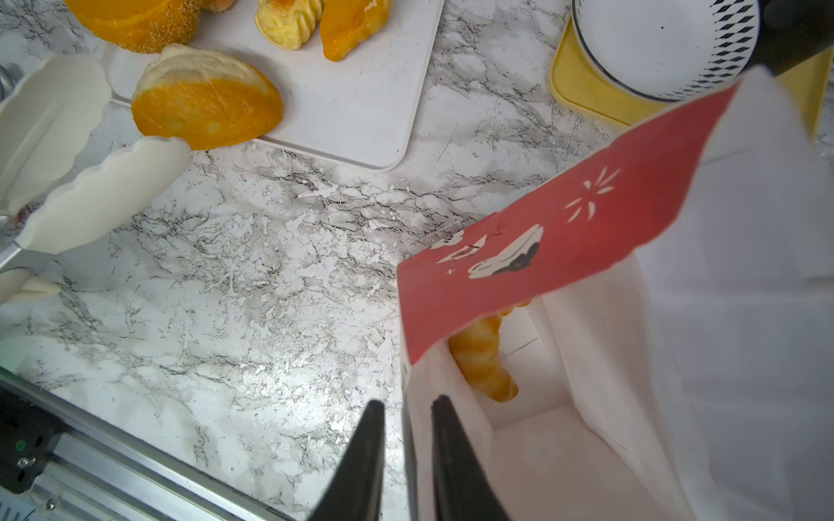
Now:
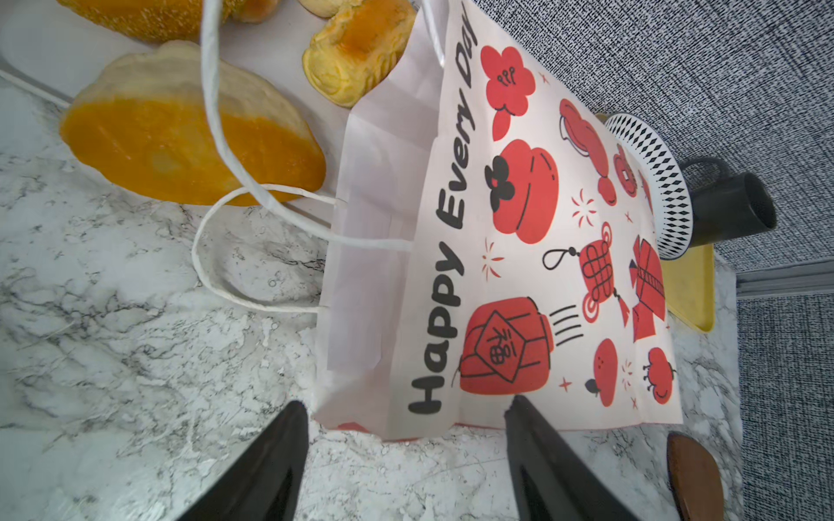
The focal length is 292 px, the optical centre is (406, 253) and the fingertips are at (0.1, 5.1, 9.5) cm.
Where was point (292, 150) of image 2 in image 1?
[242, 95]
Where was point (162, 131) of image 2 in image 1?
[164, 105]
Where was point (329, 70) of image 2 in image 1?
[268, 24]
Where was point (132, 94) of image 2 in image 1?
[146, 88]
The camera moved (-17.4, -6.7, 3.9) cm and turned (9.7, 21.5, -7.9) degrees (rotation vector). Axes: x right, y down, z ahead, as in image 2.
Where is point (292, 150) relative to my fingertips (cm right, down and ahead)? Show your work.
Match in image 1: (242, 95)
Lens distortion: small
Without the rotation = (242, 95) rotated by (-9.7, -21.5, 7.9) degrees = (108, 81)
Parallax in x = 108 − 292 = -184 px
Pixels from centre = 108 − 406 = -298 px
Depth = (focal length × move right − pixels from centre × move ahead) ÷ parallax = (292 × (-17.4) − (-298) × 3.9) ÷ (-184) = (-5080.8 − (-1162.2)) ÷ (-184) = -3918.6 ÷ (-184) = 21.3 cm
Right of the camera ≈ -8.3 cm
Down from the camera ≈ -7.0 cm
Offset = (right, down, depth) − fingertips = (-8.3, -7.0, 21.3) − (0.1, 5.1, 9.5) = (-8.4, -12.1, 11.8) cm
Between the fingers? no
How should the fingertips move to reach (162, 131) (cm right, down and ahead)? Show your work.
Match in image 1: (164, 105)
Lens distortion: small
Without the rotation = (164, 105) rotated by (-9.7, -21.5, 7.9) degrees = (-34, 53)
Parallax in x = -34 − 162 = -196 px
Pixels from centre = -34 − 406 = -440 px
Depth = (focal length × move right − pixels from centre × move ahead) ÷ parallax = (292 × (-17.4) − (-440) × 3.9) ÷ (-196) = (-5080.8 − (-1716)) ÷ (-196) = -3364.8 ÷ (-196) = 17.2 cm
Right of the camera ≈ -14.4 cm
Down from the camera ≈ -6.7 cm
Offset = (right, down, depth) − fingertips = (-14.4, -6.7, 17.2) − (0.1, 5.1, 9.5) = (-14.5, -11.8, 7.7) cm
Between the fingers? no
